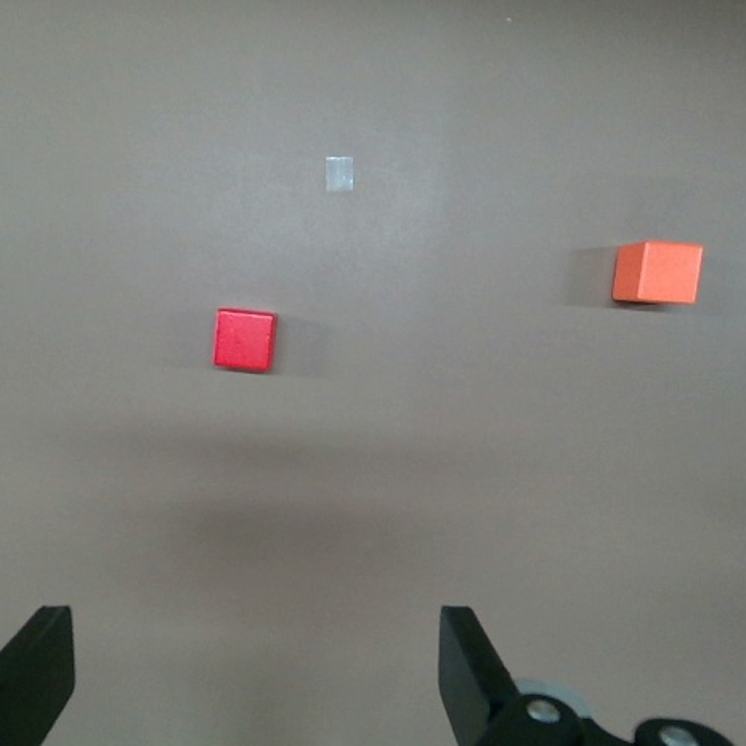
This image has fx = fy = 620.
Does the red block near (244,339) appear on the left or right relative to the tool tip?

left

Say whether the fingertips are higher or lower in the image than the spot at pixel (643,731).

higher

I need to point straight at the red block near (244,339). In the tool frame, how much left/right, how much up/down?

0.035 metres left and 0.069 metres up

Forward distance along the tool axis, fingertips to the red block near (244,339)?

~0.378 metres

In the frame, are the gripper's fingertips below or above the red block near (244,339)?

below

